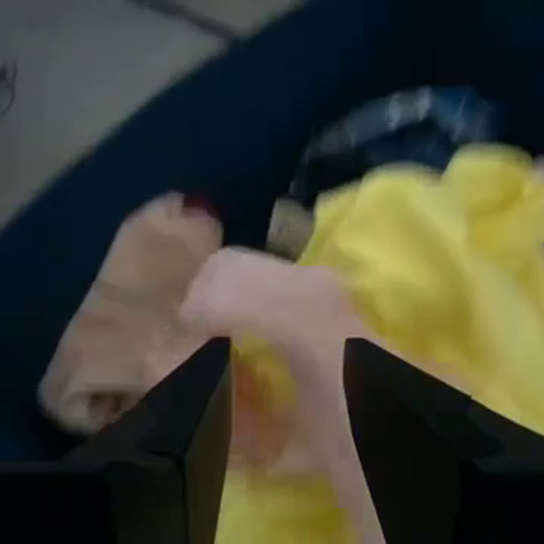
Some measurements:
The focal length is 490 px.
[request] Within the frame, could more equal-width items be lined up side by side to the right of the blue plaid garment at (411, 127) than to its left?
1. no
2. yes
[reply] 1. no
[request] For someone behind the camera facing the same way, is the yellow garment at (431, 242) on their right-hand side?
1. yes
2. no
[reply] 1. yes
